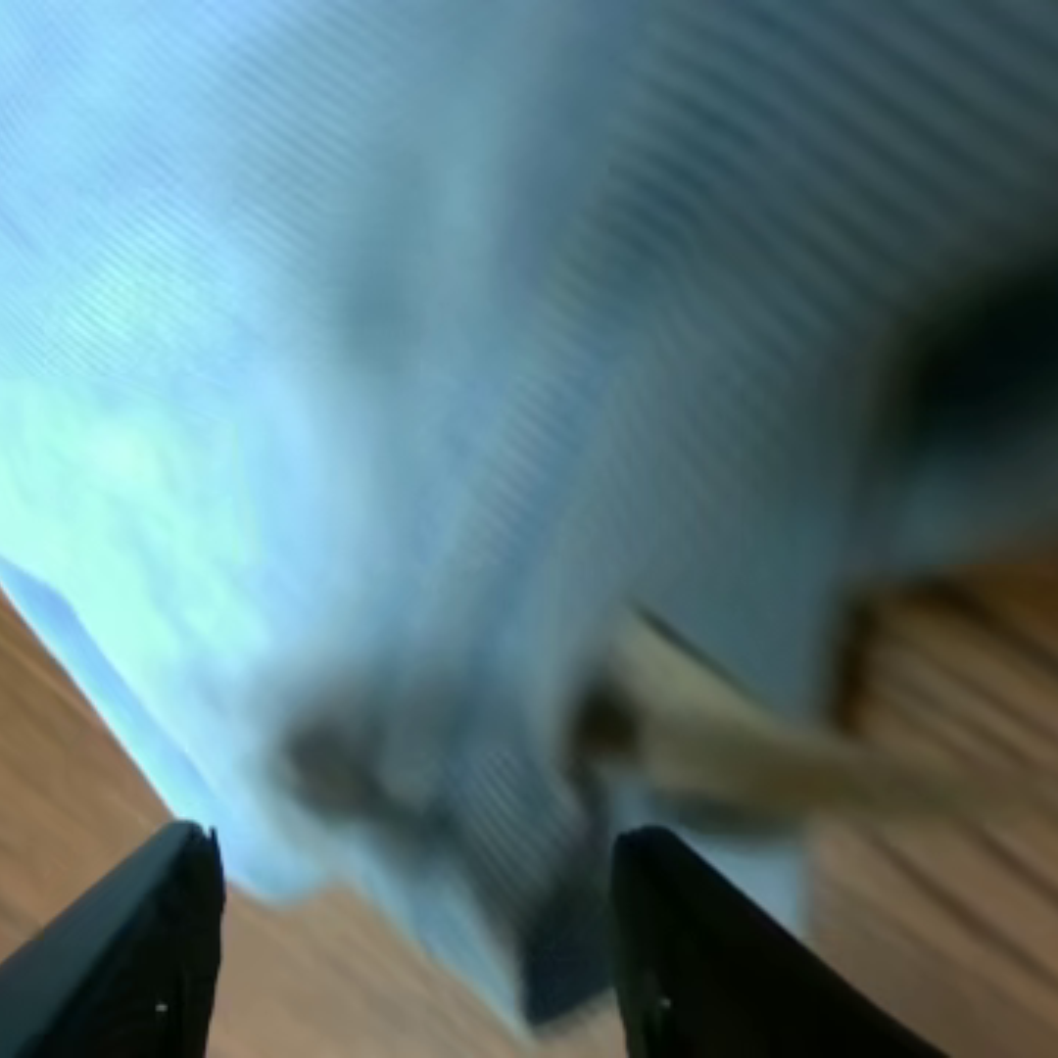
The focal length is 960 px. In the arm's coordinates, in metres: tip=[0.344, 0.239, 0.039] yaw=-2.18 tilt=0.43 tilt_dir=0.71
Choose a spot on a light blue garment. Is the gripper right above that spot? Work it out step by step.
Light blue garment: pixel (365, 318)
Going straight down, the gripper lands at: (547, 677)
Offset right in the picture ≈ -0.029 m
Offset up in the picture ≈ 0.048 m
Picture right, in the arm's axes = (cos(yaw), sin(yaw)) = (cos(-2.18), sin(-2.18)) = (-0.572, -0.820)
Picture up, in the arm's axes = (-sin(yaw), cos(yaw)) = (0.820, -0.572)
Move = offset right × picture right + offset up × picture up = -0.029 × (-0.572, -0.820) + 0.048 × (0.820, -0.572) = (0.056, -0.004) m
New position = tip + move = (0.344, 0.239) + (0.056, -0.004) = (0.400, 0.235) m
Distance to move = √(0.056² + (-0.004)²) = 0.056 m
Lined up (within 0.02 m)? 0.056 ≥ 0.02, so no
